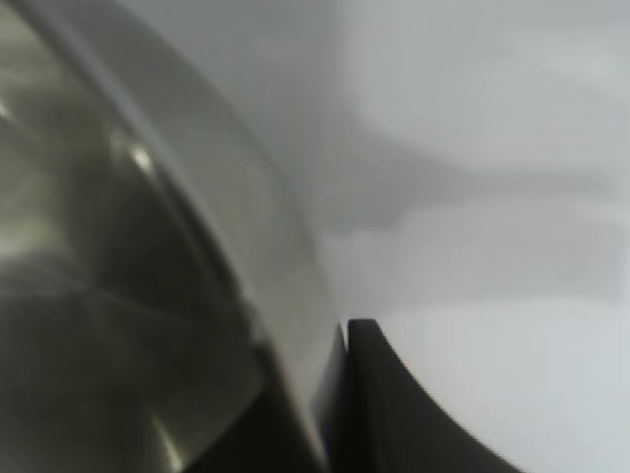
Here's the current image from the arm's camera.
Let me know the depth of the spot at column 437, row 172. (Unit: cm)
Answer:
About 19.3 centimetres
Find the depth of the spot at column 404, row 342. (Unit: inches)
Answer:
About 8.1 inches
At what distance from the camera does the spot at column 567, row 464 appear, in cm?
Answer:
About 19.4 centimetres
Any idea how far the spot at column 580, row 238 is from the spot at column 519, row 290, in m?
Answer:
About 0.026 metres
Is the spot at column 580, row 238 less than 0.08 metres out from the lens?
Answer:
No
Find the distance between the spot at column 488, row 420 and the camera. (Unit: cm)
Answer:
About 20.1 centimetres
